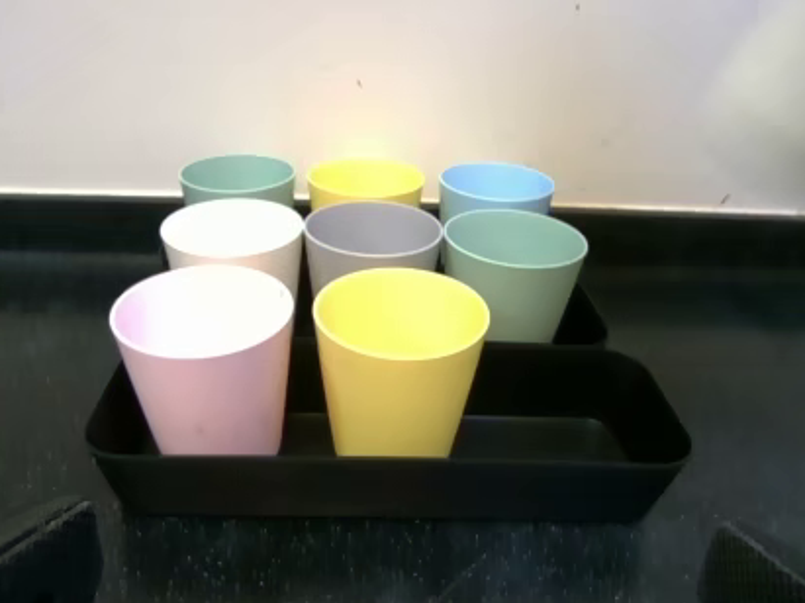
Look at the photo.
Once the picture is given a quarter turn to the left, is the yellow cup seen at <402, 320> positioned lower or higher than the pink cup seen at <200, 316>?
higher
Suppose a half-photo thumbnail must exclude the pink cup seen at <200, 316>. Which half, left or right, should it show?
right
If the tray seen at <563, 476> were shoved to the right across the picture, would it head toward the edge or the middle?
the edge
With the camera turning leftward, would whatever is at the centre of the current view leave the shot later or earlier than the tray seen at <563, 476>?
later
